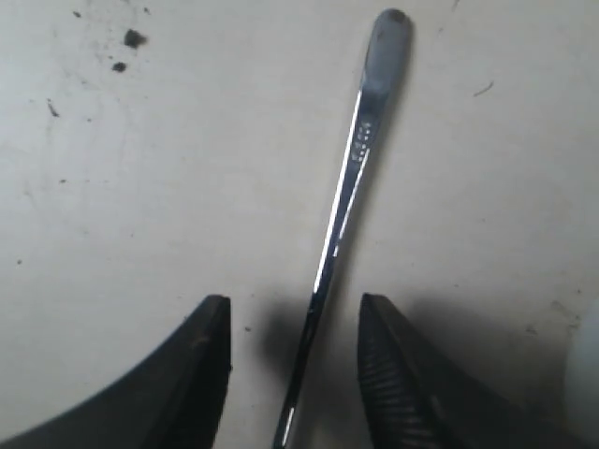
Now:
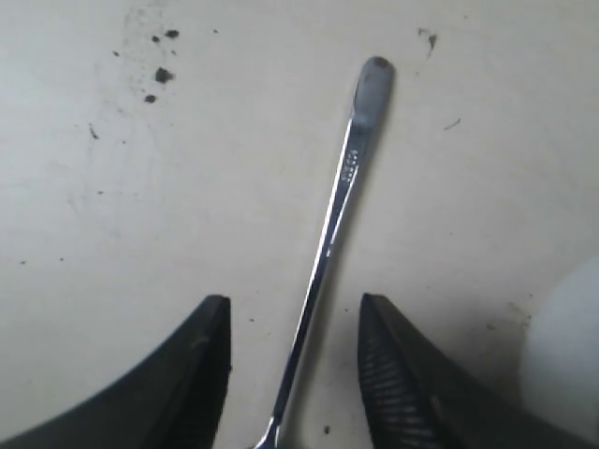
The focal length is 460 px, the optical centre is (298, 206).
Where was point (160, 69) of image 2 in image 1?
[130, 31]
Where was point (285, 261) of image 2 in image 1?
[286, 258]
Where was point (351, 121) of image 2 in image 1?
[362, 87]
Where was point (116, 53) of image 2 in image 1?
[77, 14]
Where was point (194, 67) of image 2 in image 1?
[170, 28]
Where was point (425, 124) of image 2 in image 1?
[450, 91]
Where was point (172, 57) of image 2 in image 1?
[145, 16]
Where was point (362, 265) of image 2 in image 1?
[377, 260]
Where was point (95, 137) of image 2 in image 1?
[55, 115]
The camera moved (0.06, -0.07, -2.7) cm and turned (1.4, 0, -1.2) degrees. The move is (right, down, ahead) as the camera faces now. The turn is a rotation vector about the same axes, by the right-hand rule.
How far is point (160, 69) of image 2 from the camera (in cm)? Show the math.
Same point in image 1: (130, 31)
Lens distortion: small
Without the rotation = (130, 31) rotated by (-1.4, 0, 1.2) degrees = (135, 40)
Parallax in y = 40 - 69 = -29 px
Pixels from centre = 40 - 206 = -166 px
Depth = (focal length * move down - pixels from centre * move ahead) / parallax = (460 * (-0.07) - (-166) * (-2.7)) / (-29) = (-32.2 - 448.2) / (-29) = -480.4 / (-29) = 16.6 cm
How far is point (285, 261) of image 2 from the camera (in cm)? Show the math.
Same point in image 1: (286, 258)
Lens distortion: small
Without the rotation = (286, 258) rotated by (-1.4, 0, 1.2) degrees = (285, 269)
Parallax in y = 269 - 261 = 8 px, too small to triangulate
Depth by eye: about 16.8 cm
